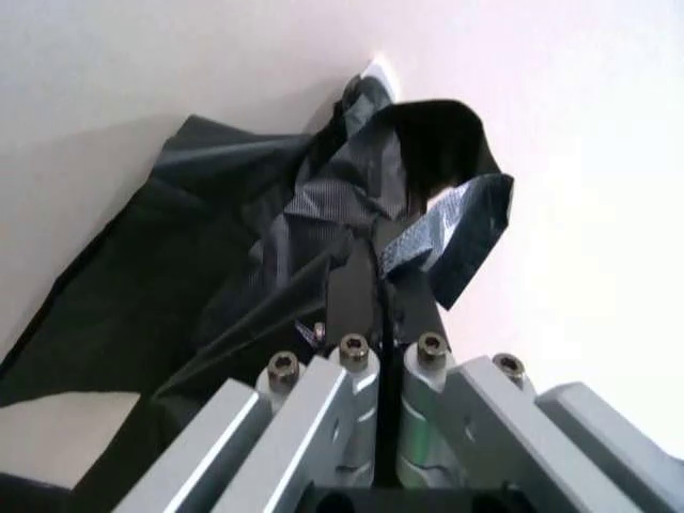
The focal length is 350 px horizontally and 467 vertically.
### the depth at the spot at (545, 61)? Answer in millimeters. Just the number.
458

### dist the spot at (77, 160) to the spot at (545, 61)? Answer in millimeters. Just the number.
551

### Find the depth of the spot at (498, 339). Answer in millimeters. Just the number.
662

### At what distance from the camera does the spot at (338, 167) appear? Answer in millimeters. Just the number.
173

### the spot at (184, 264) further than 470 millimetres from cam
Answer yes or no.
no

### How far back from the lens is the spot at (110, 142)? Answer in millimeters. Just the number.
322

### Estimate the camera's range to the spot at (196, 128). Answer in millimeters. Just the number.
318

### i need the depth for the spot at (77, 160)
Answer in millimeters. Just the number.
318

